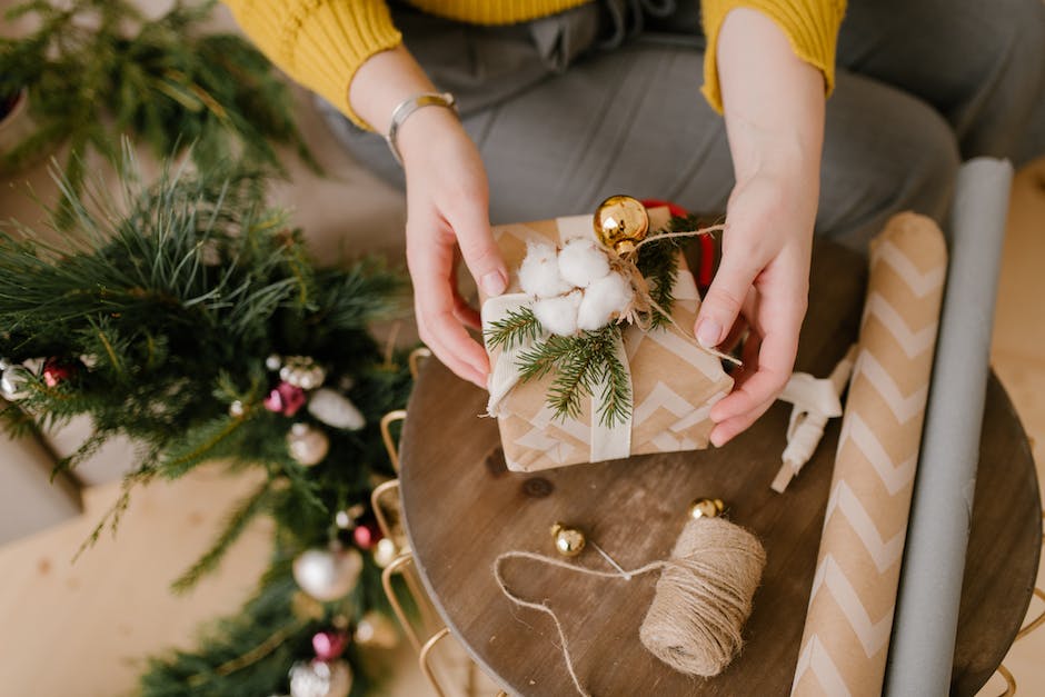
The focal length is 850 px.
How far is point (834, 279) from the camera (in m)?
0.65
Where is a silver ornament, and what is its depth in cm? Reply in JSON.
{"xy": [328, 573], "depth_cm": 75.3}
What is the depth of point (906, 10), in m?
0.79
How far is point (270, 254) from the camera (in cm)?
68.1
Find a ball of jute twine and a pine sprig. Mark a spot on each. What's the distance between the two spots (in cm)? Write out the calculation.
Ball of jute twine: pixel (704, 597), depth ≈ 49.0 cm
Pine sprig: pixel (581, 374), depth ≈ 47.1 cm
Offset across the image ≈ 14.7 cm
Depth offset = 49.0 - 47.1 = 1.9 cm
Straight-line distance = √(offset across the image² + depth offset²) = √(14.7² + 1.9²) = 14.8 cm
